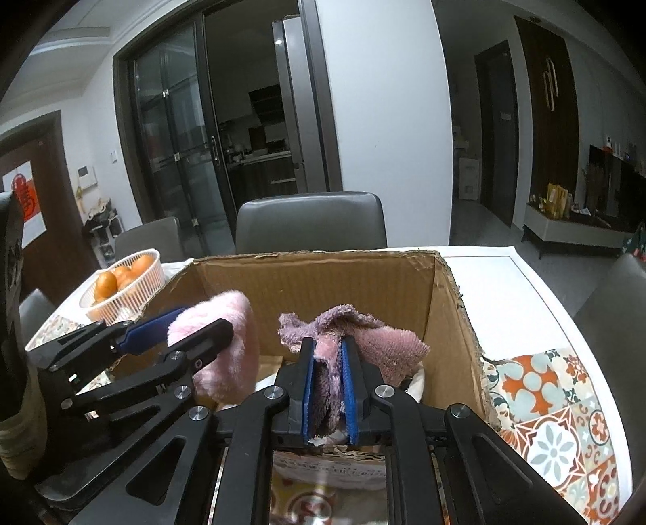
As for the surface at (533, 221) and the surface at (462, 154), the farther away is the surface at (462, 154).
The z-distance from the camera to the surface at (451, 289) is 0.5 feet.
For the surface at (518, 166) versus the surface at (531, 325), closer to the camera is the surface at (531, 325).
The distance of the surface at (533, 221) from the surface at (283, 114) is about 10.6 feet.
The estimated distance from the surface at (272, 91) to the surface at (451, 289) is 11.7 feet.
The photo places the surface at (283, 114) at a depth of 9.3 feet.
